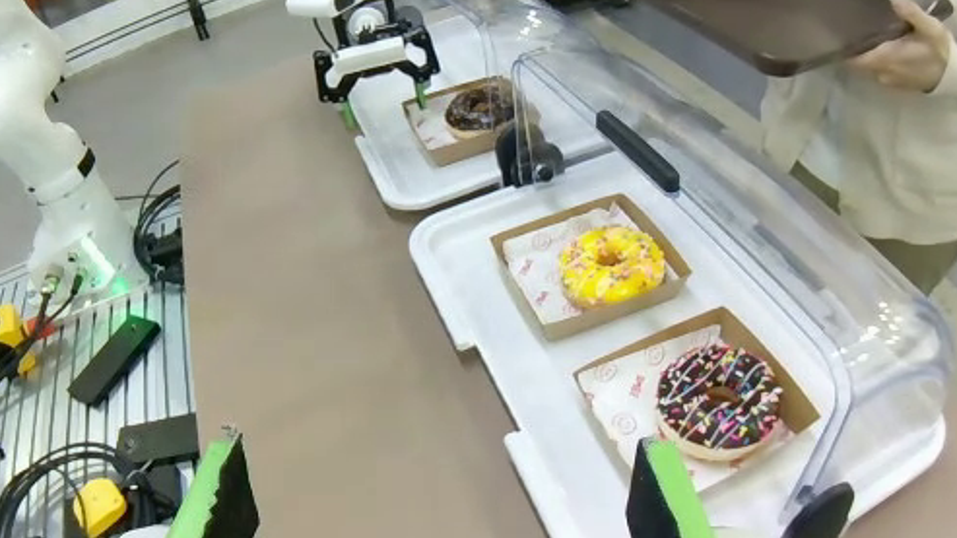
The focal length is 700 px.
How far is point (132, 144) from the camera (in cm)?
292.3
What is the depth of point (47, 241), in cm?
97.3
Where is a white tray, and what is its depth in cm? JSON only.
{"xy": [573, 474], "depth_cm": 48.0}
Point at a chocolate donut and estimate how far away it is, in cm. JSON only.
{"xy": [478, 109], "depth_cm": 85.0}
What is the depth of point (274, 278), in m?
0.736
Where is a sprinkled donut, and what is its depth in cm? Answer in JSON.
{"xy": [721, 393], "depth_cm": 46.2}
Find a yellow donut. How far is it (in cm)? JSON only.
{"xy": [612, 265], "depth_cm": 59.8}
